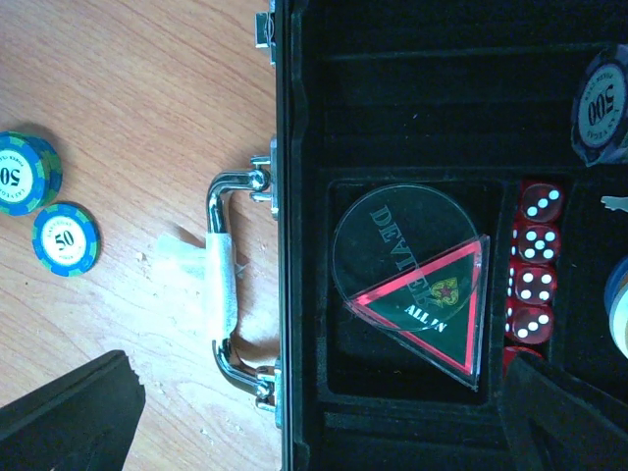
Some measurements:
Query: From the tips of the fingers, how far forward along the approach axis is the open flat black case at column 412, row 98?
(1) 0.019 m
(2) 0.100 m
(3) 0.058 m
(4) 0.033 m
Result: 2
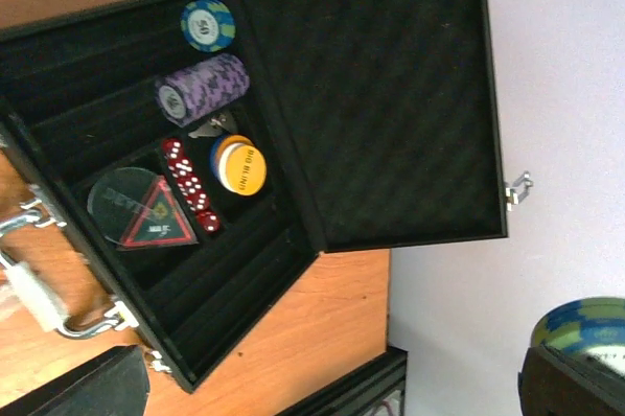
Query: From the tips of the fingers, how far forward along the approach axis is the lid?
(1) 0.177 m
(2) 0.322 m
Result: 2
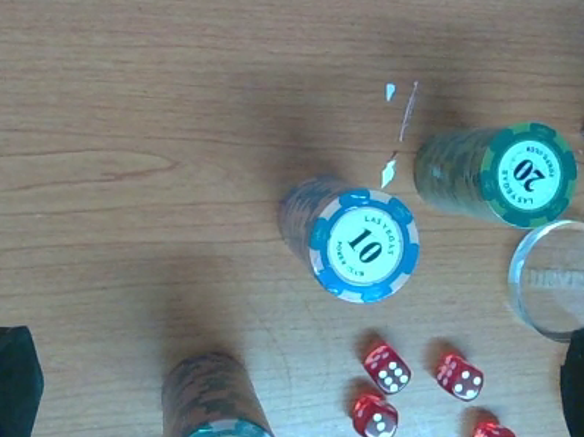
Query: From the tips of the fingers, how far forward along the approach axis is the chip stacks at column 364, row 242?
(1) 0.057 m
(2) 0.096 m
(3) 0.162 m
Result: 2
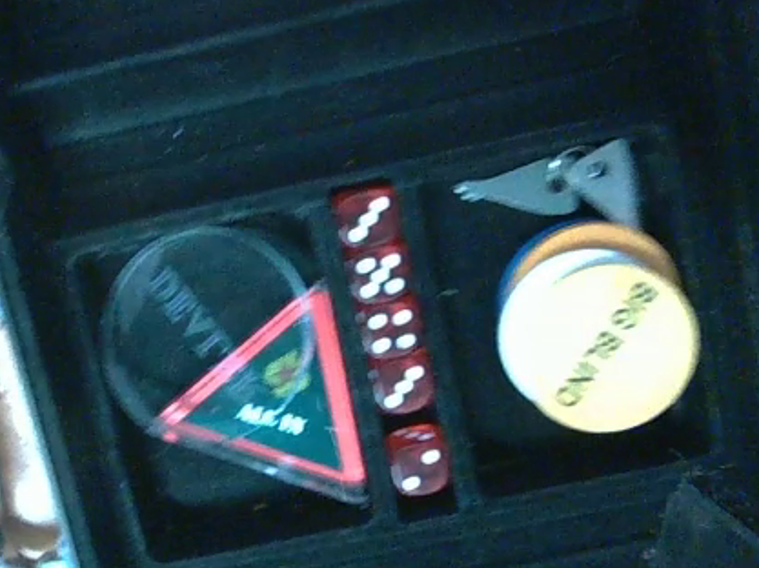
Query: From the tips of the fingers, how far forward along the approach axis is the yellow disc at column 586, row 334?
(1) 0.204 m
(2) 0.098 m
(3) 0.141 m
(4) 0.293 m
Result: 2
